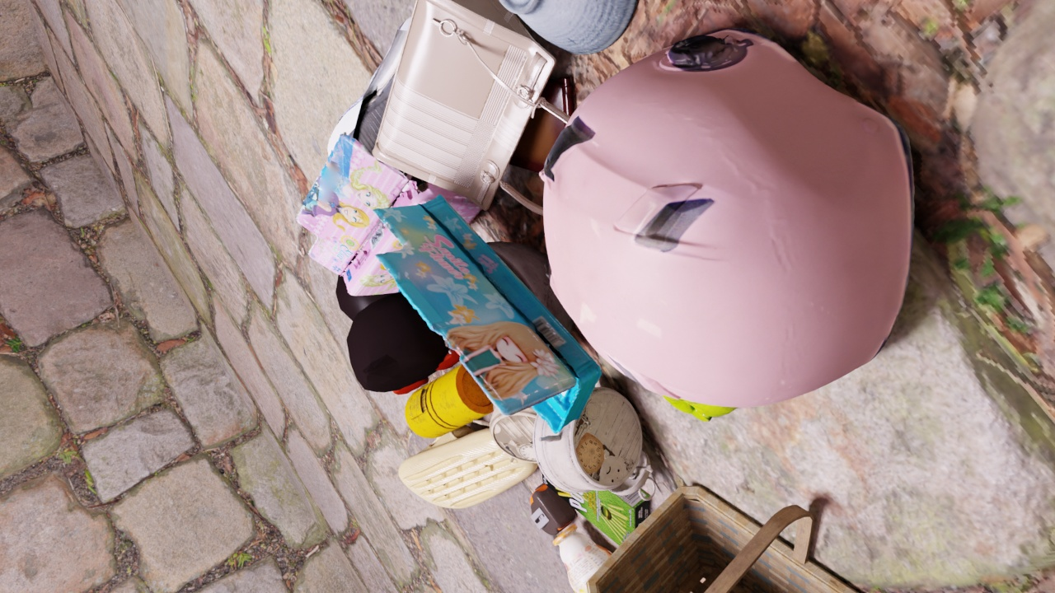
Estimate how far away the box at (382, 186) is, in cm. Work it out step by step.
Edge pixels: (336, 140), (477, 214)
True size across the line of sight ~ 16.8 cm
Size in pixels = sqrt((477 - 336)**2 + (214 - 140)**2) = 159 px
Focal length ~ 760 px
Distance = focal length * true size / size in pixels = 760 * 16.8 / 159 = 80.3 cm
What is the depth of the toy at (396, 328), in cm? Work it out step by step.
Edge pixels: (337, 280), (427, 379)
True size across the line of sight ~ 17.1 cm
Size in pixels = sqrt((427 - 337)**2 + (379 - 280)**2) = 134 px
Distance = focal length * true size / size in pixels = 760 * 17.1 / 134 = 97.0 cm
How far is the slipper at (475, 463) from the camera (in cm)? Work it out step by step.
Edge pixels: (398, 475), (536, 466)
True size across the line of sight ~ 18.7 cm
Size in pixels = sqrt((536 - 398)**2 + (475 - 466)**2) = 138 px
Distance = focal length * true size / size in pixels = 760 * 18.7 / 138 = 103.0 cm
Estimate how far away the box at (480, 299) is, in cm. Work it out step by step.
Edge pixels: (392, 207), (576, 420)
True size across the line of sight ~ 23.9 cm
Size in pixels = sqrt((576 - 392)**2 + (420 - 207)**2) = 281 px
Distance = focal length * true size / size in pixels = 760 * 23.9 / 281 = 64.6 cm
